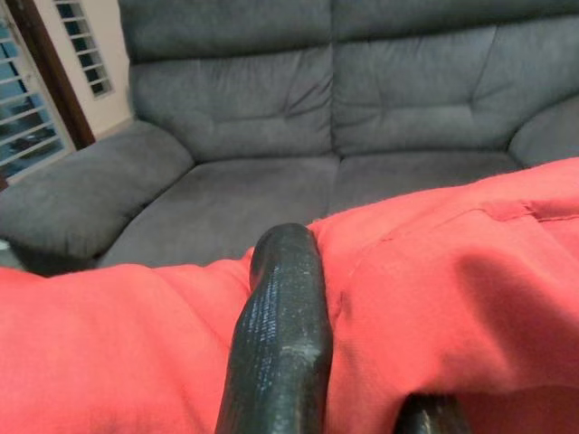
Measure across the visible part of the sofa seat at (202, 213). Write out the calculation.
True span ~ 48.0 cm
Edges: (131, 223), (329, 197)
Span in pixels = sqrt((329 - 131)**2 + (223 - 197)**2) = 200 px
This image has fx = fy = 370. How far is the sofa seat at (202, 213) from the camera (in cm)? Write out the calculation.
Distance from the camera = focal length * true span / span in pixels = 370 * 48.0 / 200 = 88.8 cm
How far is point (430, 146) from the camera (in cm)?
101.0
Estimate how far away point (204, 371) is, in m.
0.08
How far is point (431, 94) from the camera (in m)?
0.99
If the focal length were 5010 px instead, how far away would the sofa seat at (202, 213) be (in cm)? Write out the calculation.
Distance from the camera = focal length * true span / span in pixels = 5010 * 48.0 / 200 = 1202.4 cm
